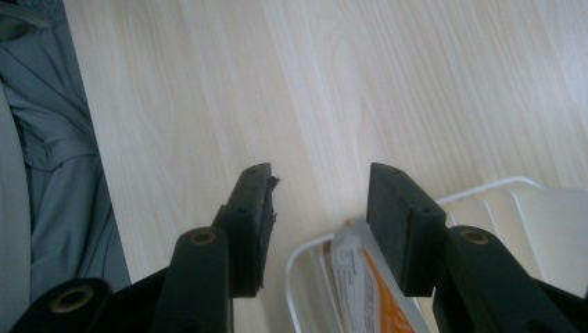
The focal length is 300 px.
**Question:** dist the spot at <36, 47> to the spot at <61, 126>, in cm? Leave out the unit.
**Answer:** 10.6

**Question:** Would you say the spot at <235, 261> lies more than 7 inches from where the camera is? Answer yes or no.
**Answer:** No

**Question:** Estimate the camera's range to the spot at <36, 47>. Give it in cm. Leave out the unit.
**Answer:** 33.9

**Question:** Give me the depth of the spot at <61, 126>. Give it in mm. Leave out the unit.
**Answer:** 315

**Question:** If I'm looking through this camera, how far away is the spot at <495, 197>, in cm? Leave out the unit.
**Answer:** 24.2

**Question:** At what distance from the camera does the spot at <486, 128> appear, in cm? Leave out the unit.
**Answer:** 31.4

